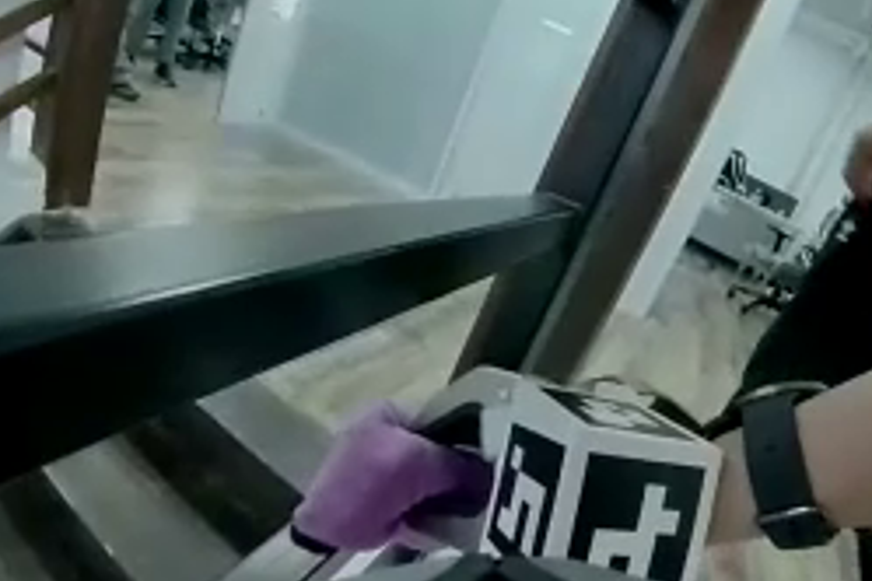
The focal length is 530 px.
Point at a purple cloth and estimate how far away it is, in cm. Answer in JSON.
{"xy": [379, 481], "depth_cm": 29.3}
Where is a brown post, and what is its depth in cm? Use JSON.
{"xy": [82, 75], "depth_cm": 106.7}
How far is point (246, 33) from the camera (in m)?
2.627
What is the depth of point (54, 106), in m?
1.058
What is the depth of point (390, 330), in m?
1.362
